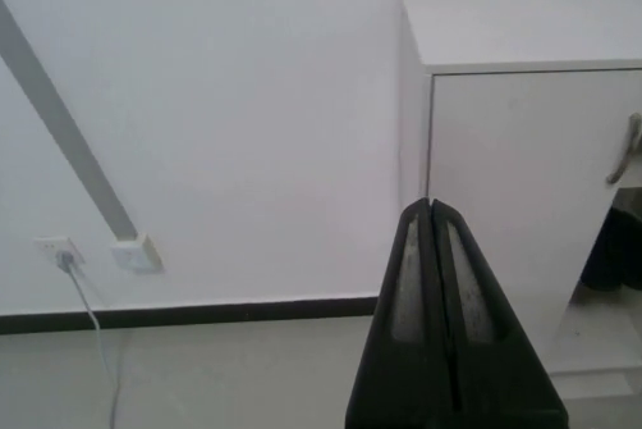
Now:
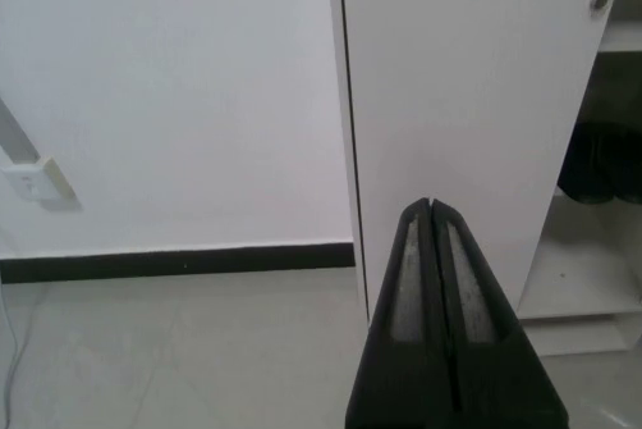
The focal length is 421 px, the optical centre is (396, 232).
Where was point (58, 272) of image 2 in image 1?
[139, 320]
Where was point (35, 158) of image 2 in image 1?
[134, 236]
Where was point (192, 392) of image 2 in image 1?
out of view
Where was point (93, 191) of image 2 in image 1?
[179, 259]
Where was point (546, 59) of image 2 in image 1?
[579, 215]
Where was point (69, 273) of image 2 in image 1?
[149, 321]
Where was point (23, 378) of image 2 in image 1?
[123, 417]
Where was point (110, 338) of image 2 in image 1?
[191, 382]
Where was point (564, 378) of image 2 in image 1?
[579, 419]
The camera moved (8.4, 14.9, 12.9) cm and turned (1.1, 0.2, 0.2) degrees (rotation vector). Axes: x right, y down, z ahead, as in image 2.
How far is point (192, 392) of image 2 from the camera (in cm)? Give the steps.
Match in image 1: out of view, so can't triangulate
Depth ≈ 71.5 cm
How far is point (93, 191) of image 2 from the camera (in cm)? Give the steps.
Match in image 1: (179, 259)
Lens distortion: small
With the camera's turn undone = (179, 259) rotated by (-1.1, -0.2, -0.2) degrees = (177, 268)
Disparity in x = 177 - 93 = 84 px
Pixels from centre = 177 - 396 = -219 px
Depth = (focal length × move right - pixels from centre × move ahead) / disparity = (421 × 8.4 - (-219) × 12.9) / 84 = (3536.4 - (-2825.1)) / 84 = 6361.5 / 84 = 75.7 cm
